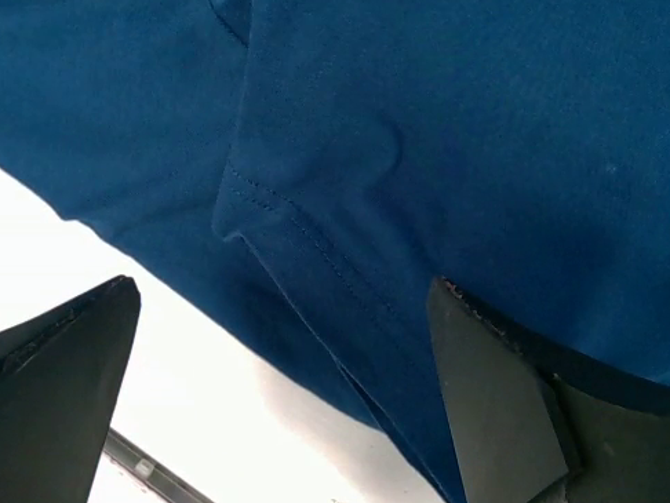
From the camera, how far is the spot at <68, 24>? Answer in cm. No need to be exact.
About 19 centimeters.
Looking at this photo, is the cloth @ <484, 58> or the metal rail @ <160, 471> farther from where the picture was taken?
The metal rail.
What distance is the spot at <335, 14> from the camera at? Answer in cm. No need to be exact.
About 15 centimeters.
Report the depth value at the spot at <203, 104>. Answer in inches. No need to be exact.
About 7 inches.
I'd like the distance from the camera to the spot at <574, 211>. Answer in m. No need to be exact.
About 0.16 meters.
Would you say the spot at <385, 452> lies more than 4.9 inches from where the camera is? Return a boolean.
True
